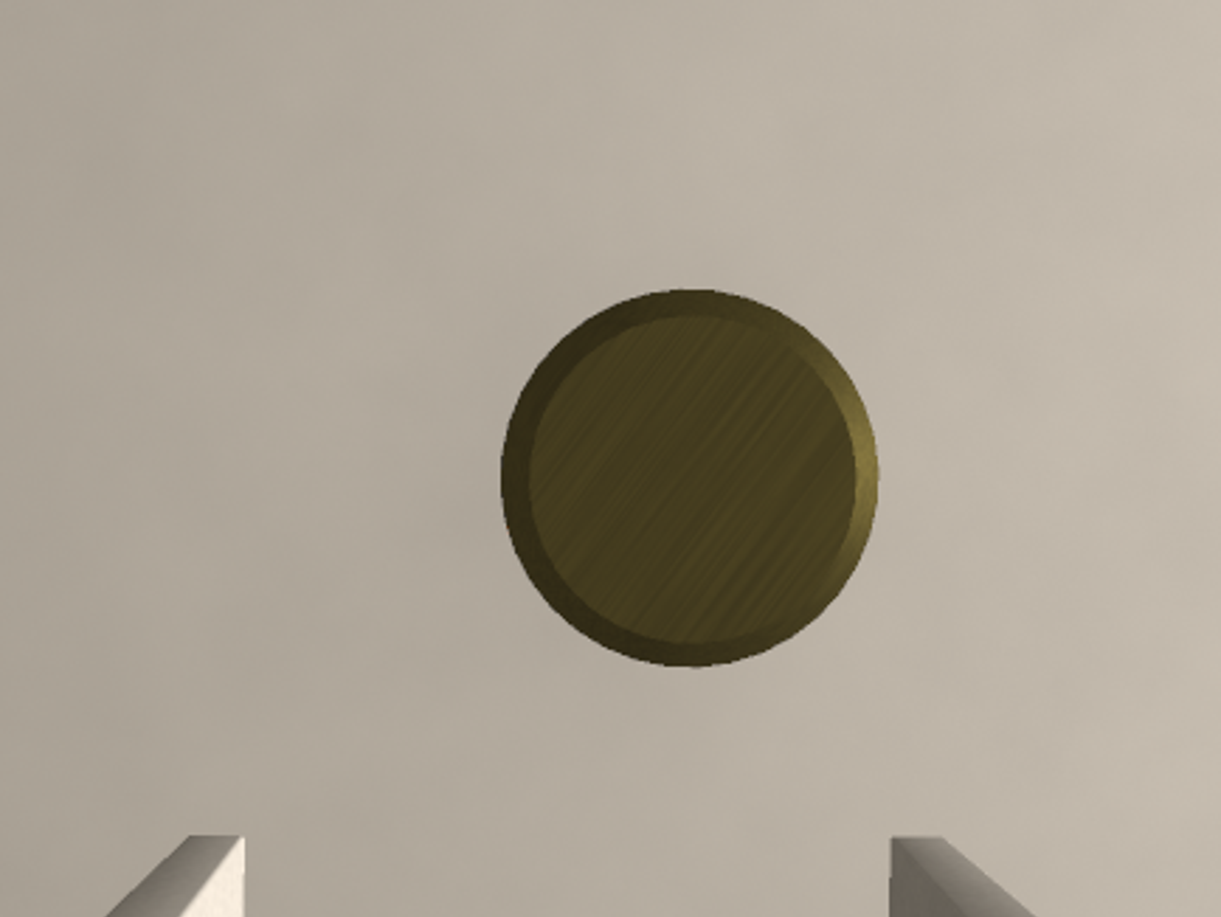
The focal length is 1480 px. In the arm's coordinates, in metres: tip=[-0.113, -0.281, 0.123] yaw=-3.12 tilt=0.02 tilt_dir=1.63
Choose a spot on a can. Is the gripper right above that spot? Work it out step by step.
Can: at (690, 479)
Where the gripper would land: (551, 638)
Offset right in the image ≈ 0.017 m
Offset up in the image ≈ 0.042 m
Image right, in the arm's axes = (cos(yaw), sin(yaw)) = (cos(-3.12), sin(-3.12)) = (-1.000, -0.022)
Image up, in the arm's axes = (-sin(yaw), cos(yaw)) = (0.022, -1.000)
Move = offset right * image right + offset up * image up = 0.017 * (-1.000, -0.022) + 0.042 * (0.022, -1.000) = (-0.016, -0.042) m
Target = tip + move = (-0.113, -0.281) + (-0.016, -0.042) = (-0.129, -0.323) m
Length of the move = sqrt((-0.016)^2 + (-0.042)^2) = 0.045 m
Lined up (within 0.02 m)? 0.045 >= 0.02, so no
